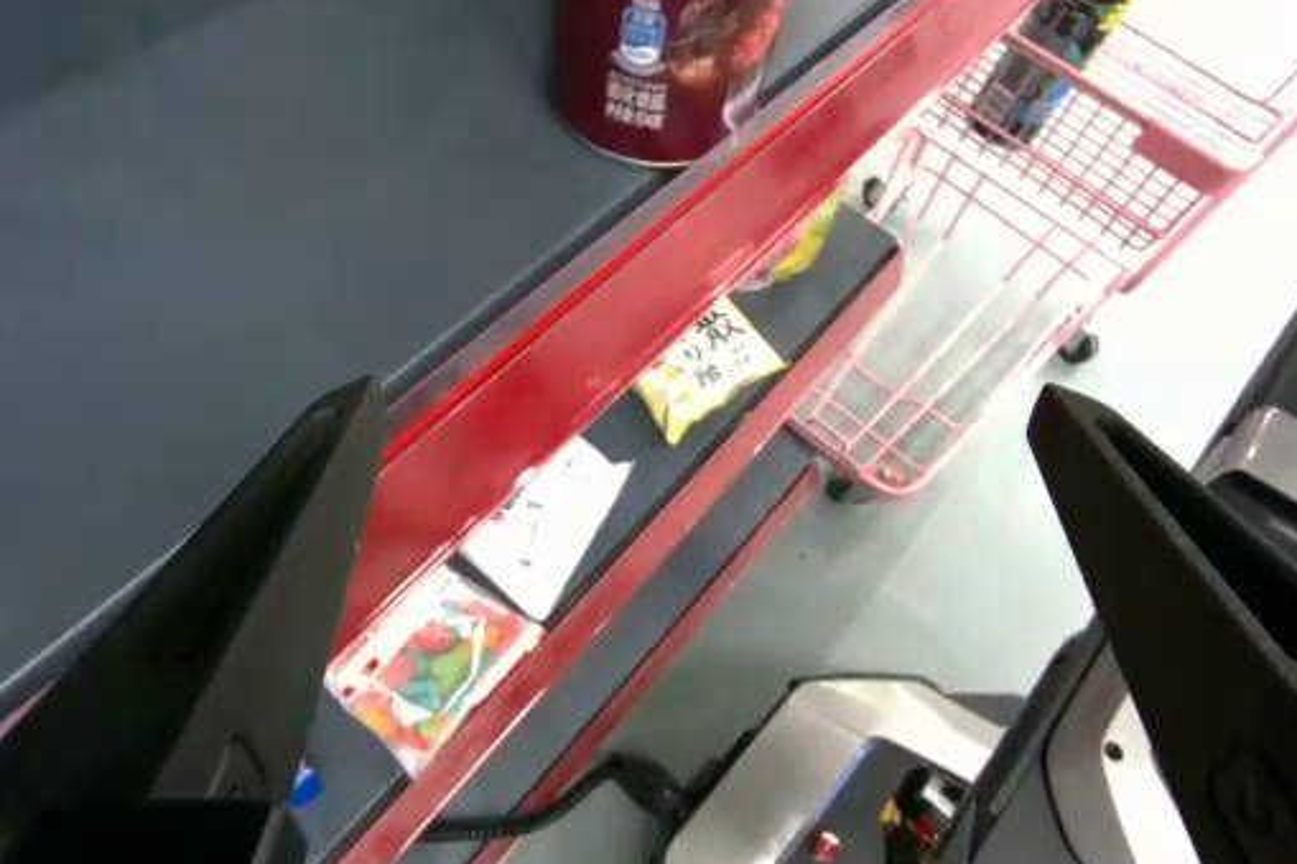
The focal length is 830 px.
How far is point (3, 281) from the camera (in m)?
0.200
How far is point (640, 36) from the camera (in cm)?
20.8
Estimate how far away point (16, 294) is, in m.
0.199
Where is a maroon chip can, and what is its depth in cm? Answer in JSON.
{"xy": [666, 36], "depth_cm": 20.7}
